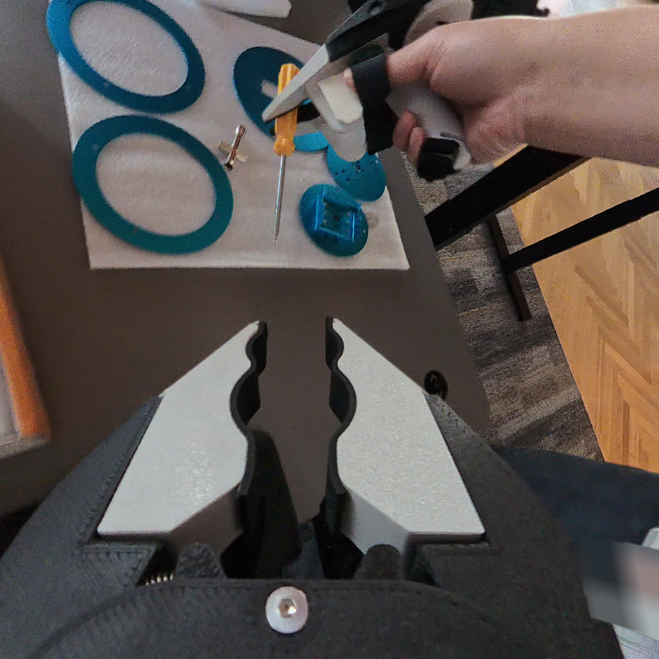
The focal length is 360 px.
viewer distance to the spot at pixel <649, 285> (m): 2.840
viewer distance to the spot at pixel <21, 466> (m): 0.192
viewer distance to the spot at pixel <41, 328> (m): 0.218
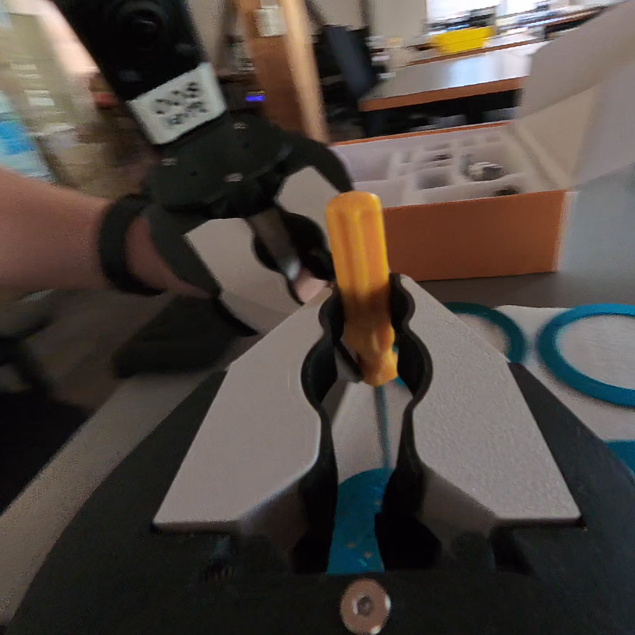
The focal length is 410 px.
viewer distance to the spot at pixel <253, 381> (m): 0.094
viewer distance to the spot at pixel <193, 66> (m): 0.197
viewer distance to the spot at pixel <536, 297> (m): 0.361
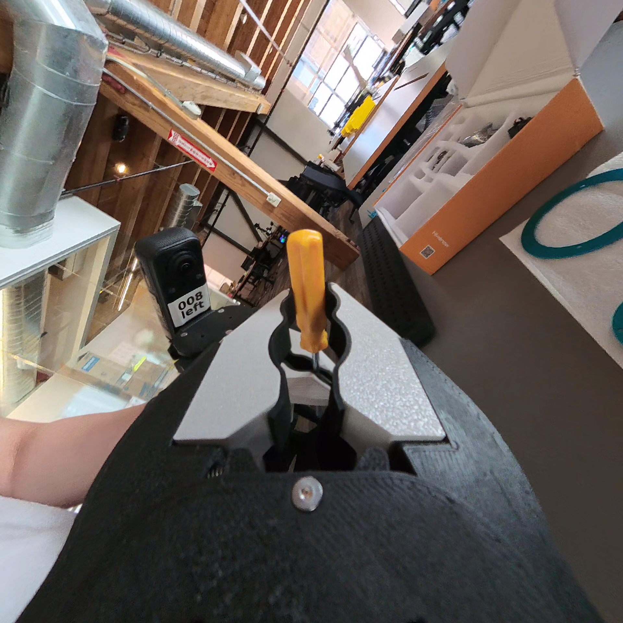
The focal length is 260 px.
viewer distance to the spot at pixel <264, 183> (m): 2.541
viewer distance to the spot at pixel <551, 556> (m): 0.045
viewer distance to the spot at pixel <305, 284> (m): 0.127
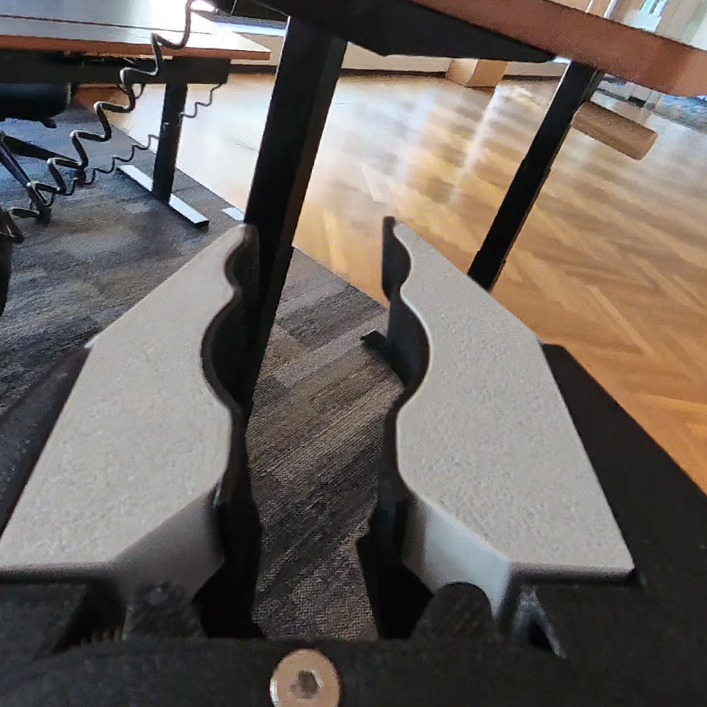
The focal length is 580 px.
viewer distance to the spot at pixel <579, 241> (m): 3.613
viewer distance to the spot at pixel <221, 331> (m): 0.098
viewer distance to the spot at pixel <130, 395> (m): 0.085
